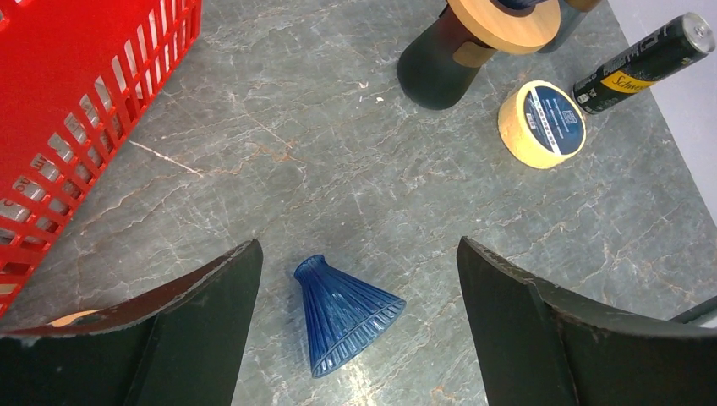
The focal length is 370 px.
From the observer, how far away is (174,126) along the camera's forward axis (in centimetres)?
34.0

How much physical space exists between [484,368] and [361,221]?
0.261m

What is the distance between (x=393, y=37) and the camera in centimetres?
45.6

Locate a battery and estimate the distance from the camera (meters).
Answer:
(645, 62), 0.435 meters

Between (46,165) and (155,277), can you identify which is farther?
(155,277)

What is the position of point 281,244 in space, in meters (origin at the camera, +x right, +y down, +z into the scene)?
(-0.078, 0.038, 0.342)

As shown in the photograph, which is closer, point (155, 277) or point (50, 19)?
point (50, 19)

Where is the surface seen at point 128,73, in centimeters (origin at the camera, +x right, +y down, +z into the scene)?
(-16.8, -9.3, 25.7)

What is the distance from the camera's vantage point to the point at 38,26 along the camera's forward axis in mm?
163

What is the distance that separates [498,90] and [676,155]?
340 millimetres

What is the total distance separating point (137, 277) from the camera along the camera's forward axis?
0.297 m

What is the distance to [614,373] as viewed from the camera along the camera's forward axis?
0.058 m

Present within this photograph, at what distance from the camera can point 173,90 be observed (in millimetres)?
349

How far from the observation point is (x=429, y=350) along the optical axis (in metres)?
0.359

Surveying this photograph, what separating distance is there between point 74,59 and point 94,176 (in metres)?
0.120

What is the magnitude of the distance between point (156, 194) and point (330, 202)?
0.156 meters

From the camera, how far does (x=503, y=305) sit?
0.102 metres

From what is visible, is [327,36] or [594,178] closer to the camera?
[327,36]
